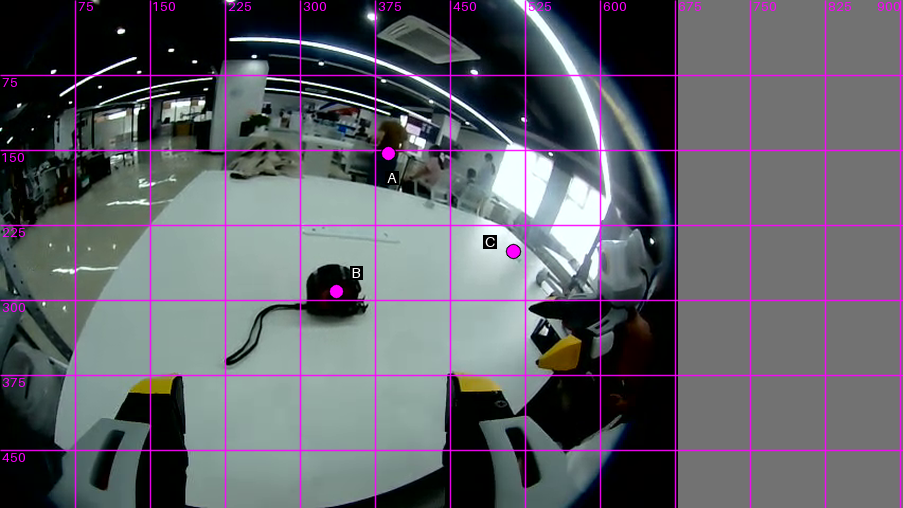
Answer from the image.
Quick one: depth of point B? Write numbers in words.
Thirty-five centimetres

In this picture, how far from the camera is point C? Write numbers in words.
Ninety-nine centimetres

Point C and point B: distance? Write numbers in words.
One hundred twenty-nine centimetres

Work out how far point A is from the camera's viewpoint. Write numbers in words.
Two hundred sixty-five centimetres

